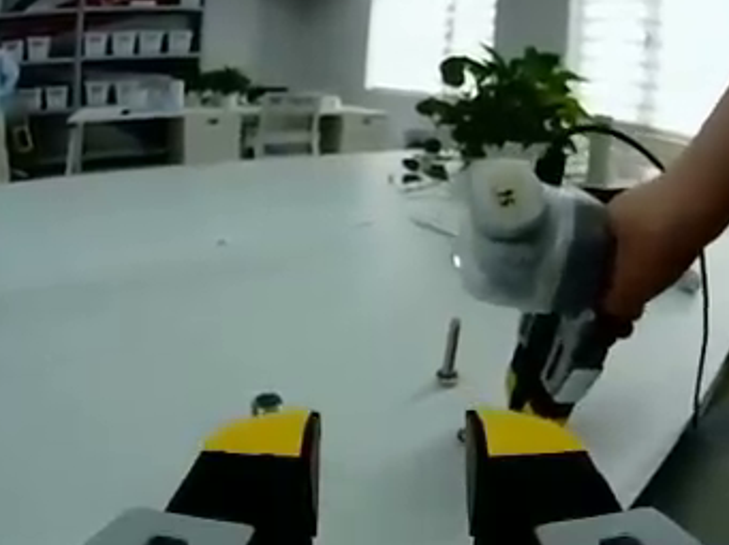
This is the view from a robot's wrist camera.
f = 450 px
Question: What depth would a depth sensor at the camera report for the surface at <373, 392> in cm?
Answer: Maybe 36.4 cm.

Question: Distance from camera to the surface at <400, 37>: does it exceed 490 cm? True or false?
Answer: False.

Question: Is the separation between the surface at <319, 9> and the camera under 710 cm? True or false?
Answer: True.

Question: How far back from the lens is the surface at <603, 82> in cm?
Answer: Around 227.7 cm.

